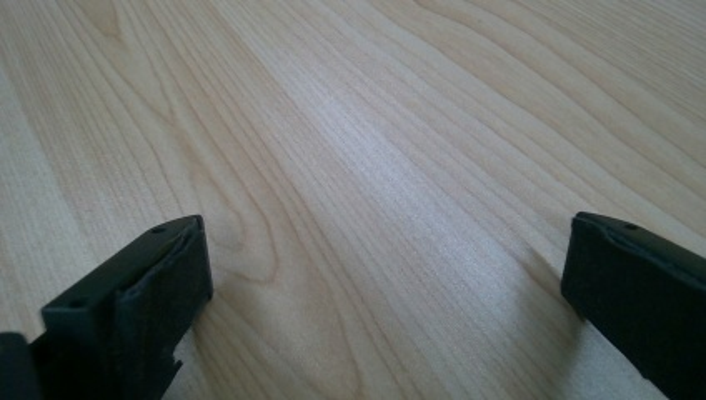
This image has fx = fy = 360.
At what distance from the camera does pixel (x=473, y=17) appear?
14.5 centimeters
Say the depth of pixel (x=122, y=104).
12.4 centimeters
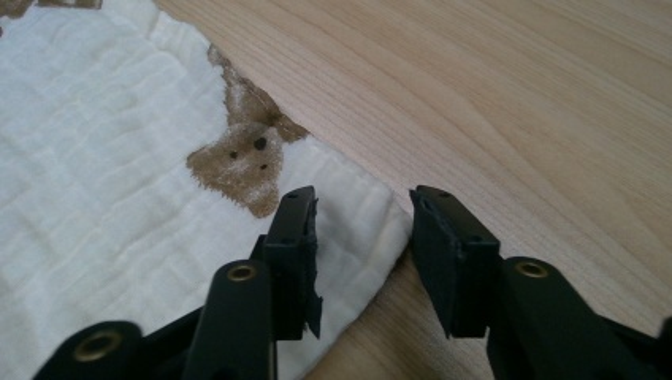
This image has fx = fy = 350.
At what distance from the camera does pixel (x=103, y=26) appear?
15.6 centimeters
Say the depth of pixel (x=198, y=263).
11.0 centimeters
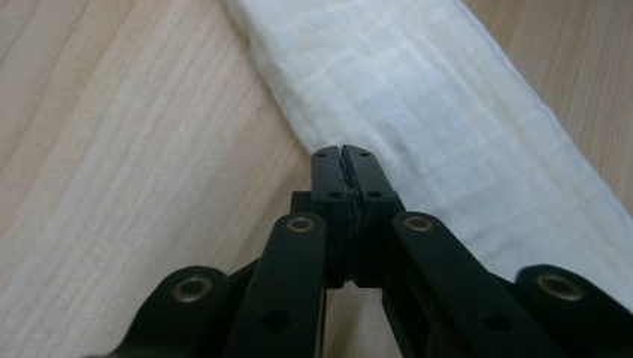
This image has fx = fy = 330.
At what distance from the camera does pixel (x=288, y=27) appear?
10.7 centimeters
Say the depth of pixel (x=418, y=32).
12.1 centimeters
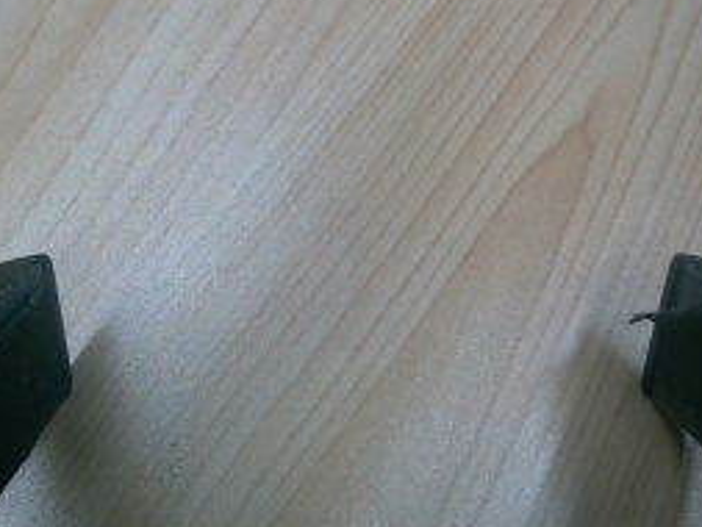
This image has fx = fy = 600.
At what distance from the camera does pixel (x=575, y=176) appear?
11.4 centimeters
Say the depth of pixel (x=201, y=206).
10.7 centimeters
